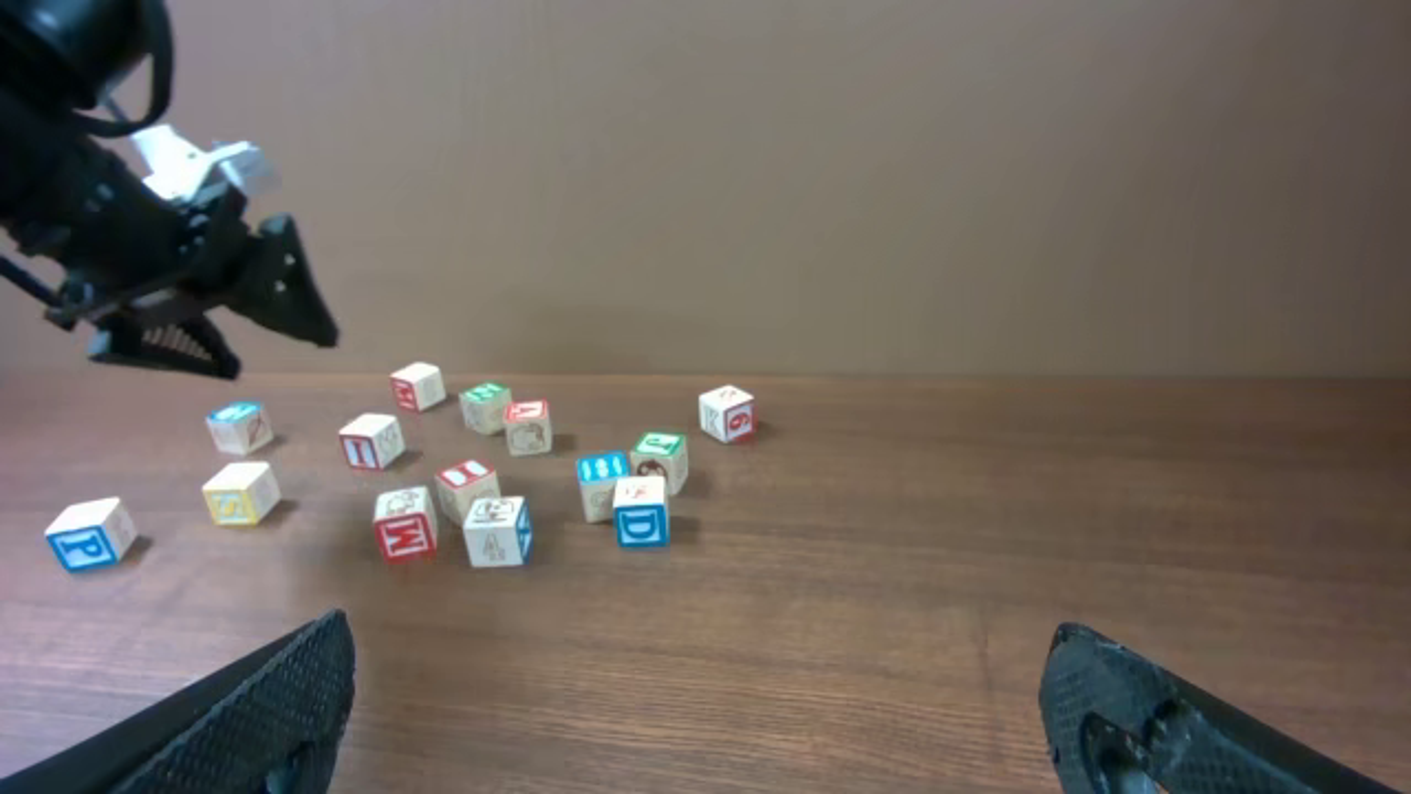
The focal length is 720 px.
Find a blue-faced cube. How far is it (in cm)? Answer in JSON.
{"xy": [91, 537], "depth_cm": 42.7}
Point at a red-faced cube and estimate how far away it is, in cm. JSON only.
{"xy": [404, 519], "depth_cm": 41.1}
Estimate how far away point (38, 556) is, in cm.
44.8
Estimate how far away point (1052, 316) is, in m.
0.580
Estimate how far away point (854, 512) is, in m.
0.433
